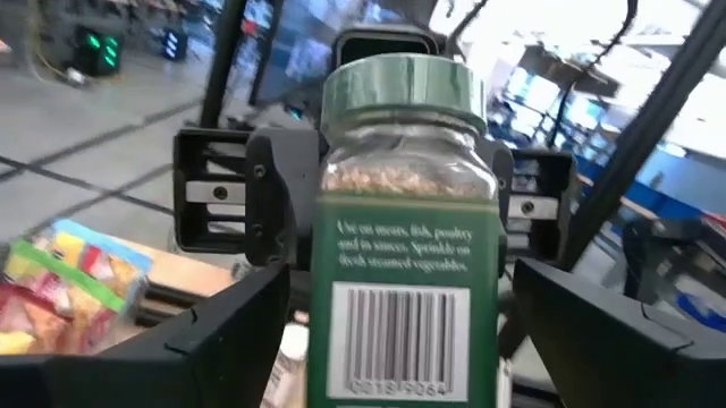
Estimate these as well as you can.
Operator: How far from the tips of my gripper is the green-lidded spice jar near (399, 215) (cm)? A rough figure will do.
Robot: ~3 cm.
